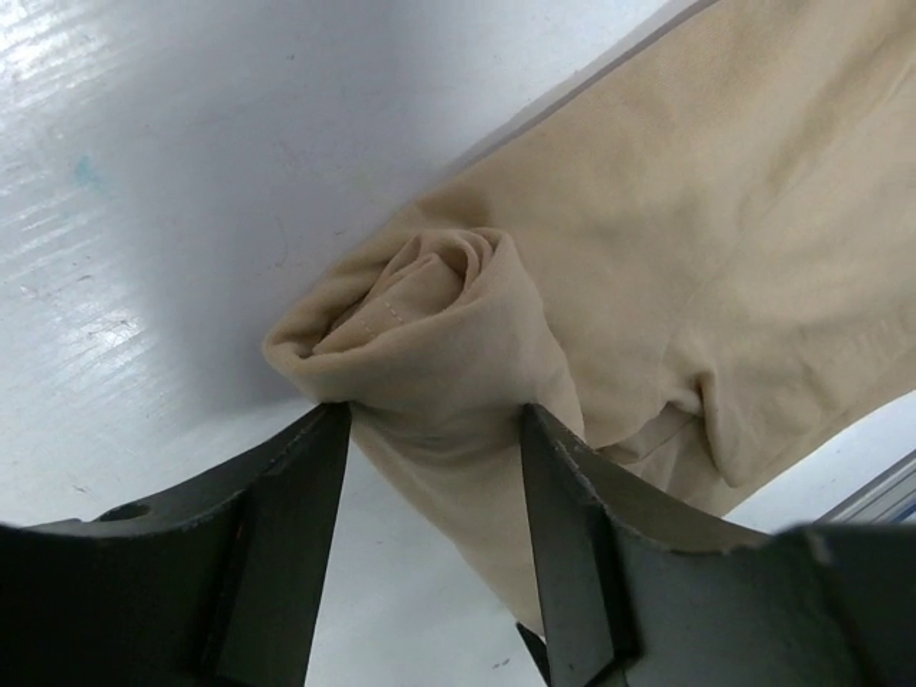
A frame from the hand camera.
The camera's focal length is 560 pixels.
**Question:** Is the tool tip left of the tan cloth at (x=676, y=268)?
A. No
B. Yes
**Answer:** B

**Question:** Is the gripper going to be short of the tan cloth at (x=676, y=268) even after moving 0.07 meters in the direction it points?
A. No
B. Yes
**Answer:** A

